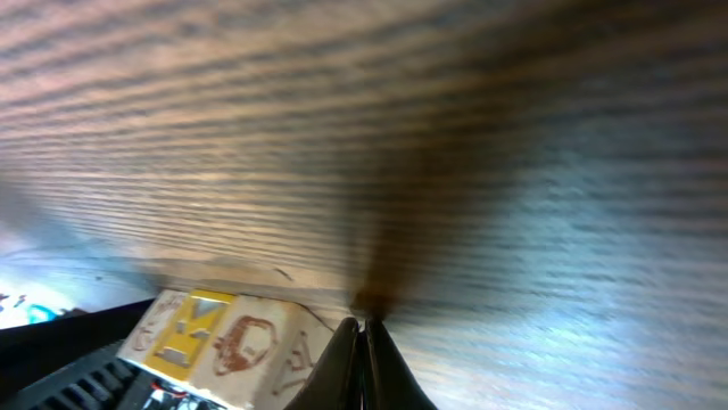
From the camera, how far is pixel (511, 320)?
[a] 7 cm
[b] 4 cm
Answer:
a
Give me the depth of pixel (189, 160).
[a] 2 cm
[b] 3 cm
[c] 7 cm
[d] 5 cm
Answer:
c
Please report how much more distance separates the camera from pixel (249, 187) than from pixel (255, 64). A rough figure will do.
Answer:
2 cm
